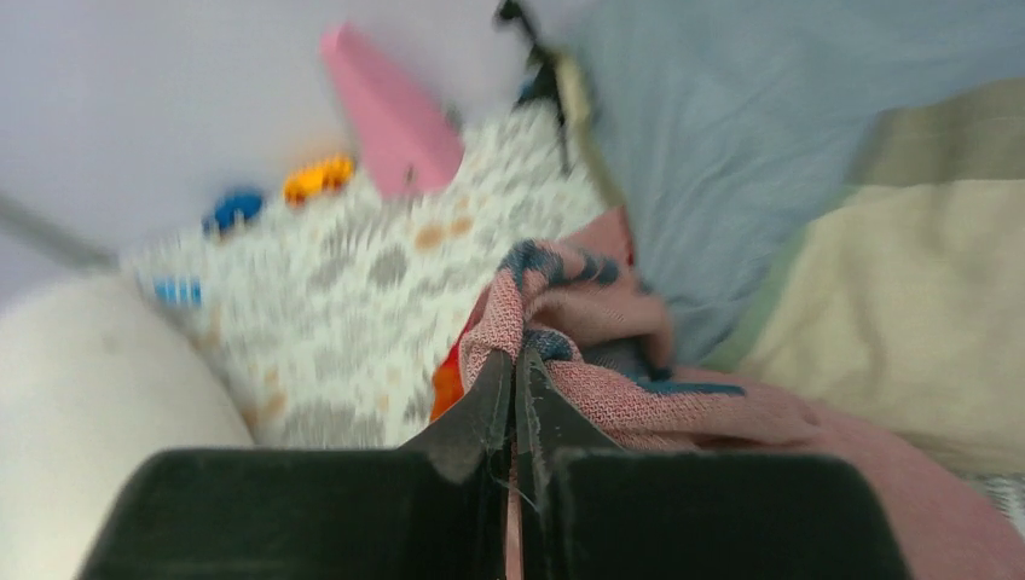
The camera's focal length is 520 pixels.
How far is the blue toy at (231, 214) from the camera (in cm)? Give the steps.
True size ≈ 9.5 cm
Edges: (212, 233), (258, 188)
Size in pixels = sqrt((258 - 212)^2 + (233 - 188)^2) = 64 px
Depth = focal length * true size / size in pixels = 520 * 9.5 / 64 = 77.2 cm
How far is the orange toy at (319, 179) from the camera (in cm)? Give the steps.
True size ≈ 10.9 cm
Edges: (283, 194), (353, 167)
Size in pixels = sqrt((353 - 283)^2 + (194 - 167)^2) = 75 px
Depth = focal length * true size / size in pixels = 520 * 10.9 / 75 = 75.6 cm
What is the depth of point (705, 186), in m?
0.39
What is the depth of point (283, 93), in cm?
67.1
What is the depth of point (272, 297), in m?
0.65
